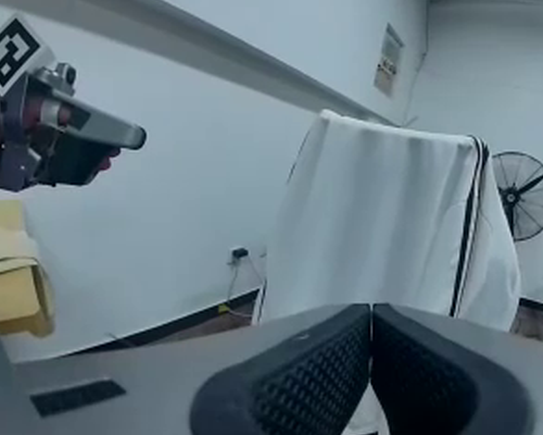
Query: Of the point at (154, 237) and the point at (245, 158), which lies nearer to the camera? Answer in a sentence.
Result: Of the two, the point at (154, 237) and the point at (245, 158), the one nearest the camera is the point at (154, 237).
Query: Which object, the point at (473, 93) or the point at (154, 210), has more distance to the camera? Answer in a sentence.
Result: Out of the point at (473, 93) and the point at (154, 210), the one further from the camera is the point at (473, 93).
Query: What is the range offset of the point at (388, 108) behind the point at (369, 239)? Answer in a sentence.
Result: Compared with the point at (369, 239), the point at (388, 108) is farther from the lens by 1.9 m.
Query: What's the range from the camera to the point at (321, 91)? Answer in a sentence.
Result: From the lens, the point at (321, 91) is about 1.8 m away.
